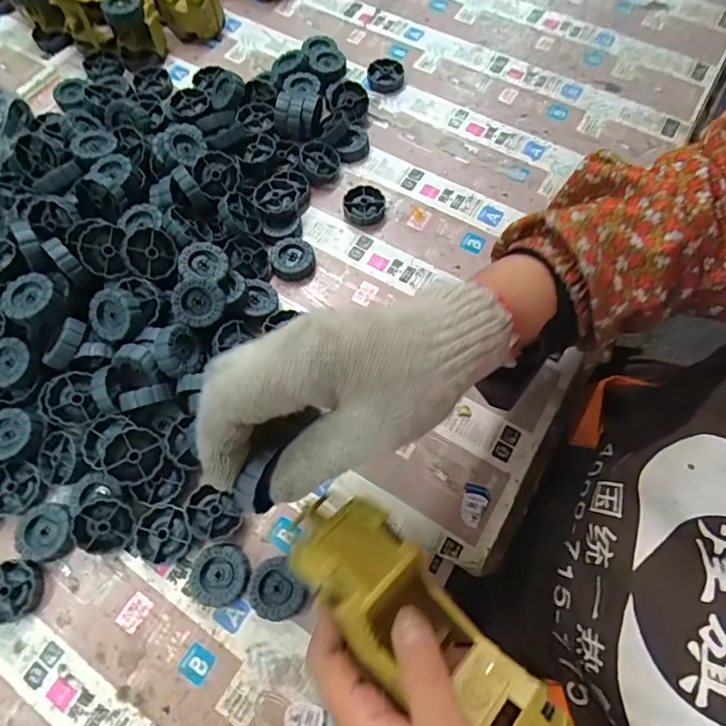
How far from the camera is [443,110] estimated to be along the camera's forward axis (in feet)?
1.62

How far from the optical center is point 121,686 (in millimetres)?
314

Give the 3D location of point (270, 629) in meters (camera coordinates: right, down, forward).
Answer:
(-0.061, 0.177, 0.323)

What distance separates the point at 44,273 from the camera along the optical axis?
1.191ft

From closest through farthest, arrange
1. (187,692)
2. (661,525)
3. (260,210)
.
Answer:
(661,525)
(187,692)
(260,210)

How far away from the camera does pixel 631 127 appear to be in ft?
1.56

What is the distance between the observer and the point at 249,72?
52.7 cm

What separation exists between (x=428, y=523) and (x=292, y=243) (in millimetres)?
261

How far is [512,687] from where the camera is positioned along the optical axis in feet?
0.78

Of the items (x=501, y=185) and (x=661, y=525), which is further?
(x=501, y=185)

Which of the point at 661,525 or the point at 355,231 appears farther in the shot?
the point at 355,231

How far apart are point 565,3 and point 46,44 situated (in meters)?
0.57

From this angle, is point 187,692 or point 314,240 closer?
point 187,692

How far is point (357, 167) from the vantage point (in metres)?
0.47

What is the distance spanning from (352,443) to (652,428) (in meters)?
0.27

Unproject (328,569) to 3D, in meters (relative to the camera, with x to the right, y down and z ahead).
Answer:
(-0.018, 0.104, 0.245)

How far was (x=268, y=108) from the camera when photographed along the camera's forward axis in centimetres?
46.9

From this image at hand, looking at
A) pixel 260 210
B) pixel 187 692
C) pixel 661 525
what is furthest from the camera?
pixel 260 210

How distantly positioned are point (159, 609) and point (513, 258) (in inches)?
12.67

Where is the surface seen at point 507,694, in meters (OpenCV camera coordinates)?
(0.070, 0.161, 0.235)

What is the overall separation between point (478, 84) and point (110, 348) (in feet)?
1.44

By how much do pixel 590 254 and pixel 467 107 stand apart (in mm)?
314

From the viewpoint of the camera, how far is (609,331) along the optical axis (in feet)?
0.90
